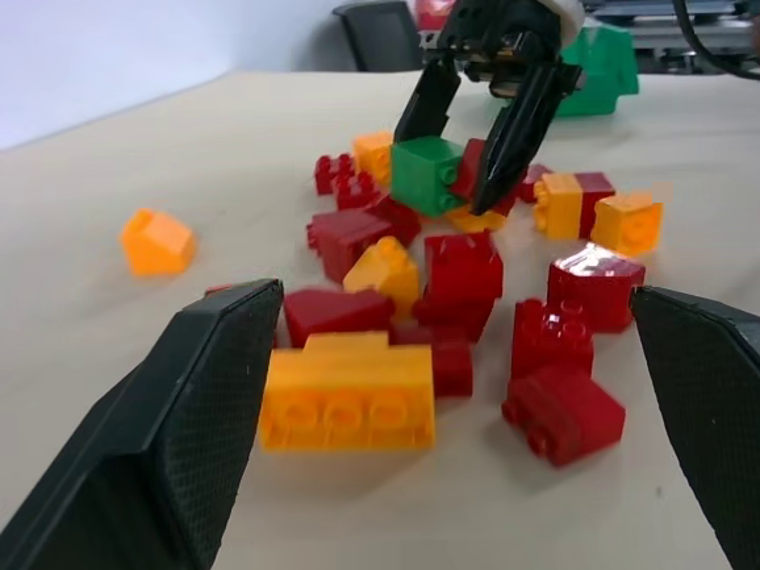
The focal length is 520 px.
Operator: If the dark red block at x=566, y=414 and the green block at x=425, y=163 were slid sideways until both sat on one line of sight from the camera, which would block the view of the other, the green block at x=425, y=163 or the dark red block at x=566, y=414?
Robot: the dark red block
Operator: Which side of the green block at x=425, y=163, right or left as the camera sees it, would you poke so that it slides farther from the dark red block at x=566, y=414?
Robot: right
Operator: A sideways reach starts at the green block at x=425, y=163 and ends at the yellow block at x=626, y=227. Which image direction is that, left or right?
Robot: right
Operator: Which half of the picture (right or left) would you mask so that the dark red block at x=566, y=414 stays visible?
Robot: left
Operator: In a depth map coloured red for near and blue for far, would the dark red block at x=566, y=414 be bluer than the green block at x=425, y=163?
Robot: no
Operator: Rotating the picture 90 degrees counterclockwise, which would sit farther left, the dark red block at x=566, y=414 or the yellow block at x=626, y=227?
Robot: the yellow block
